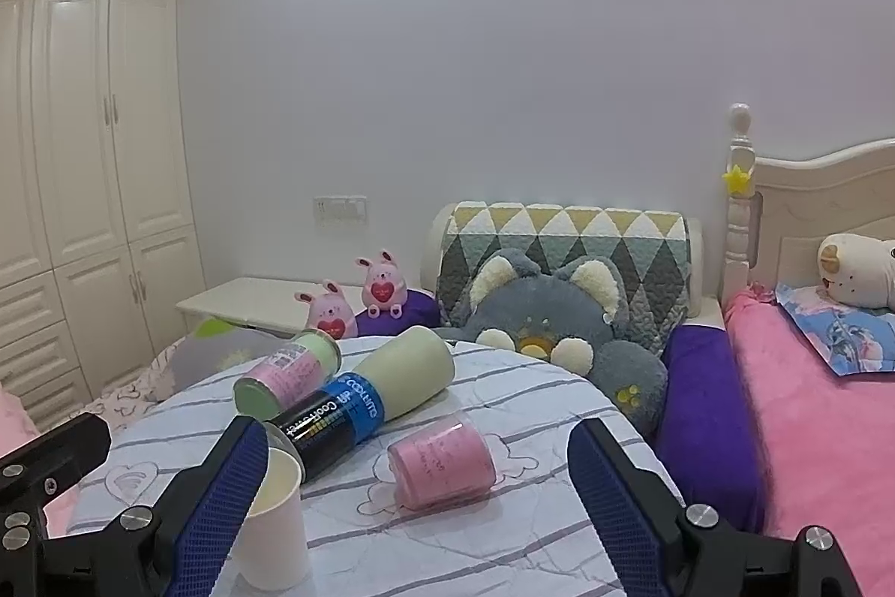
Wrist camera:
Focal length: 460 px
To slide the white paper cup at (x=271, y=543) toward the centre of the photo, which side of it should I push, left or right? Left.
Listing the white paper cup at (x=271, y=543) and the pink cup at (x=438, y=465) by position from left to right, someone accidentally reversed the order. Which ended up first, the pink cup at (x=438, y=465) or the white paper cup at (x=271, y=543)? The pink cup.
